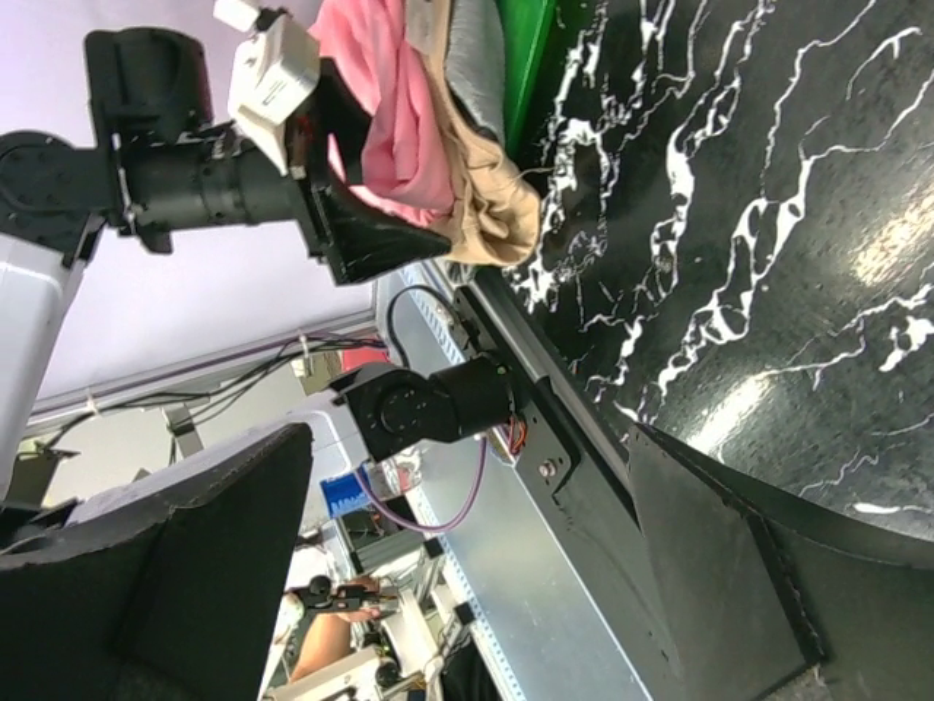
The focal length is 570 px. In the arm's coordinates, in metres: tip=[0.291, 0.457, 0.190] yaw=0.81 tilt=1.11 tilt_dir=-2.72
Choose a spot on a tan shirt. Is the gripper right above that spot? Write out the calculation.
Tan shirt: pixel (489, 197)
Spot straight below the gripper: (868, 295)
Offset right in the picture ≈ -0.239 m
Offset up in the picture ≈ -0.012 m (measured parallel to the ground, though from here the point appears above the landing spot)
Picture right, in the arm's axes = (cos(yaw), sin(yaw)) = (cos(0.81), sin(0.81)) = (0.689, 0.724)
Picture up, in the arm's axes = (-sin(yaw), cos(yaw)) = (-0.724, 0.689)
Move = offset right * picture right + offset up * picture up = -0.239 * (0.689, 0.724) + (-0.012) * (-0.724, 0.689) = (-0.156, -0.181) m
Goal = tip + move = (0.291, 0.457) + (-0.156, -0.181) = (0.135, 0.276) m
Length of the move = sqrt((-0.156)^2 + (-0.181)^2) = 0.239 m
Lined up (within 0.02 m)? 0.239 >= 0.02, so no
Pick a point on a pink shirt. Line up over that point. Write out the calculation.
Pink shirt: pixel (383, 102)
Spot straight below the gripper: (868, 295)
Offset right in the picture ≈ -0.256 m
Offset up in the picture ≈ 0.052 m
Picture right, in the arm's axes = (cos(yaw), sin(yaw)) = (cos(0.81), sin(0.81)) = (0.689, 0.724)
Picture up, in the arm's axes = (-sin(yaw), cos(yaw)) = (-0.724, 0.689)
Move = offset right * picture right + offset up * picture up = -0.256 * (0.689, 0.724) + 0.052 * (-0.724, 0.689) = (-0.214, -0.150) m
Goal = tip + move = (0.291, 0.457) + (-0.214, -0.150) = (0.077, 0.307) m
Length of the move = sqrt((-0.214)^2 + (-0.150)^2) = 0.261 m
Lined up before the move (within 0.02 m)? 0.261 >= 0.02, so no
